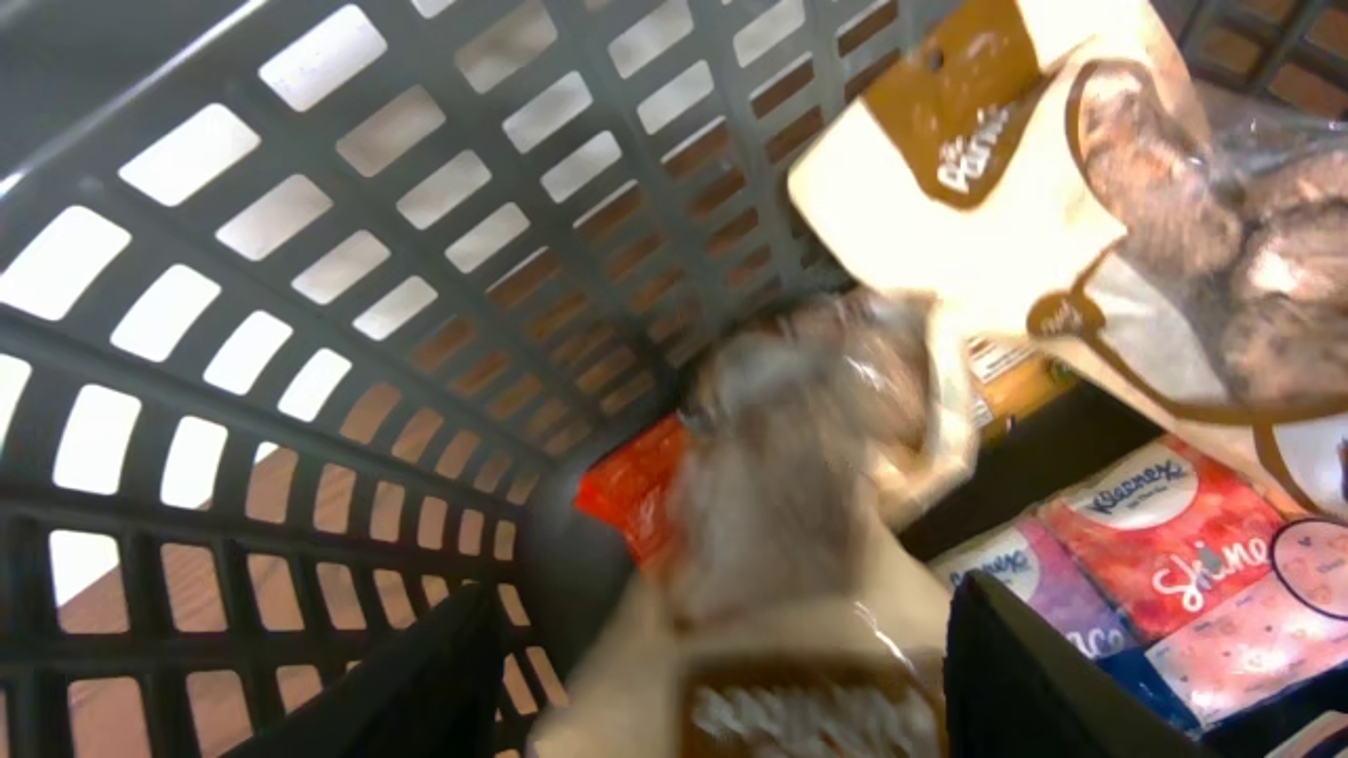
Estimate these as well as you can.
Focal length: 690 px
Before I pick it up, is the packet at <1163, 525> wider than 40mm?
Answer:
yes
